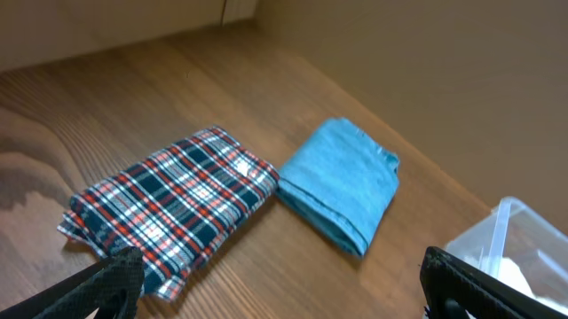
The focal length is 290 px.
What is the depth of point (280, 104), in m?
0.588
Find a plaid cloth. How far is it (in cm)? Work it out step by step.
Pixel: (173, 204)
Opposite edges: (131, 166), (218, 247)
Size in pixels = √((218 - 131)² + (247 - 166)²) = 119 px
Real size ≈ 14.1 cm
Depth = focal length × real size / size in pixels = 290 × 14.1 / 119 = 34.4 cm
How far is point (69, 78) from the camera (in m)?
0.453
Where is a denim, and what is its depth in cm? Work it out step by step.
Pixel: (342, 181)
Opposite edges: (300, 147), (383, 214)
Size in pixels = √((383 - 300)² + (214 - 147)²) = 107 px
Real size ≈ 17.0 cm
Depth = focal length × real size / size in pixels = 290 × 17.0 / 107 = 46.1 cm
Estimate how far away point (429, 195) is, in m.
0.572
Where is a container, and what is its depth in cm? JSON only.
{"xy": [514, 239], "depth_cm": 44.6}
